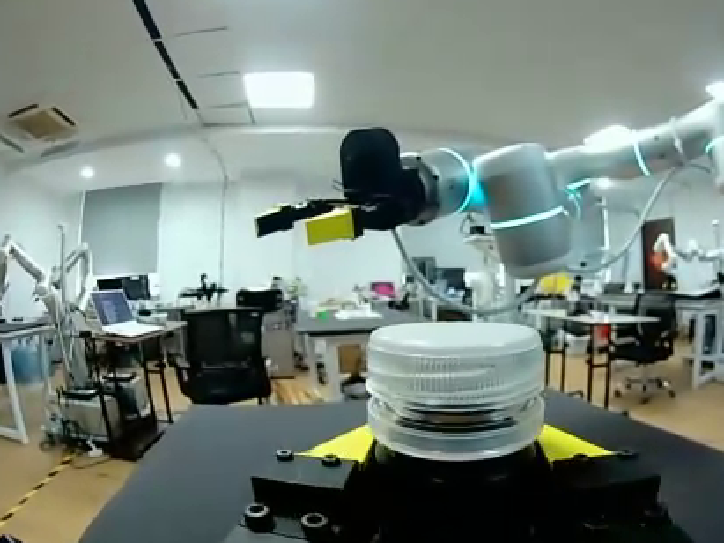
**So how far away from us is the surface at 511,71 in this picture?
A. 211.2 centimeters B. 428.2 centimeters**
A

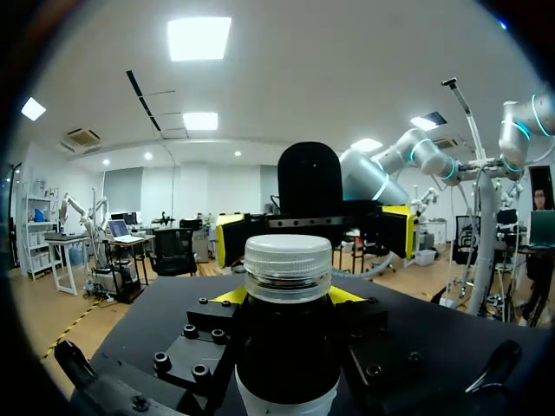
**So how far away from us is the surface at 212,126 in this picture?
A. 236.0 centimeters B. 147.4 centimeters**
A

